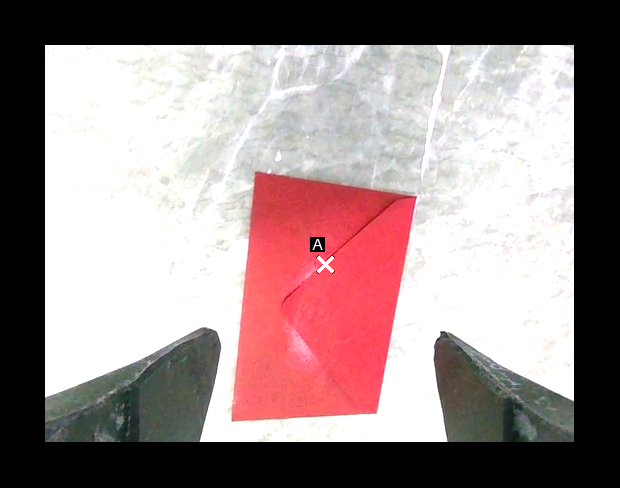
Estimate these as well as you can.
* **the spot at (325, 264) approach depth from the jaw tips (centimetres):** 11.2
